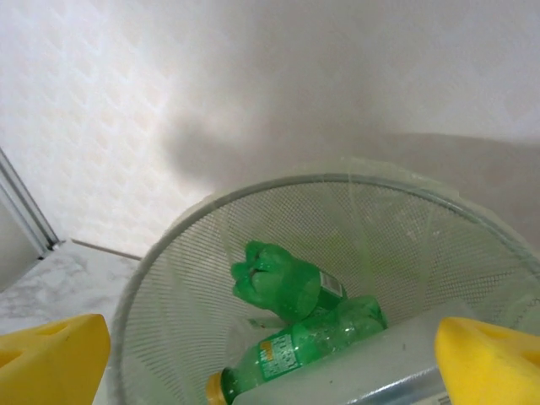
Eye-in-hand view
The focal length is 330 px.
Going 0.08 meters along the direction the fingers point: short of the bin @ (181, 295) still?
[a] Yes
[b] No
a

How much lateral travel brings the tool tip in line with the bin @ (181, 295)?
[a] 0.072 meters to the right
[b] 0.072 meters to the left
b

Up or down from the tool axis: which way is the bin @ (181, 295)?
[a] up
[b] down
b

